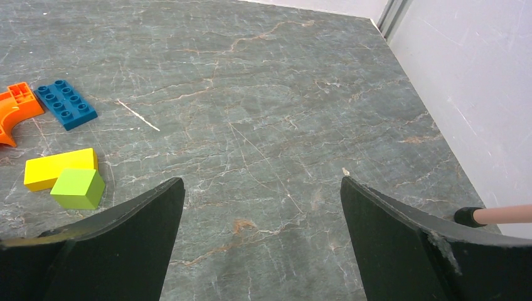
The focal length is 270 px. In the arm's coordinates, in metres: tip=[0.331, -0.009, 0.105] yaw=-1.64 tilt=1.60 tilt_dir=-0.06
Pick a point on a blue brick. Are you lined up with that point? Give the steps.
Blue brick: pixel (65, 103)
Where the gripper would land if lowered vertically: (245, 247)
Offset right in the picture ≈ -0.195 m
Offset up in the picture ≈ 0.132 m
Picture right, in the arm's axes = (cos(yaw), sin(yaw)) = (cos(-1.64), sin(-1.64)) = (-0.069, -0.998)
Picture up, in the arm's axes = (-sin(yaw), cos(yaw)) = (0.998, -0.069)
Move = offset right · picture right + offset up · picture up = -0.195 · (-0.069, -0.998) + 0.132 · (0.998, -0.069) = (0.145, 0.186) m
Target = tip + move = (0.331, -0.009) + (0.145, 0.186) = (0.476, 0.177) m
Distance to move = √(0.145² + 0.186²) = 0.236 m
Lined up (within 0.02 m)? 0.236 ≥ 0.02, so no
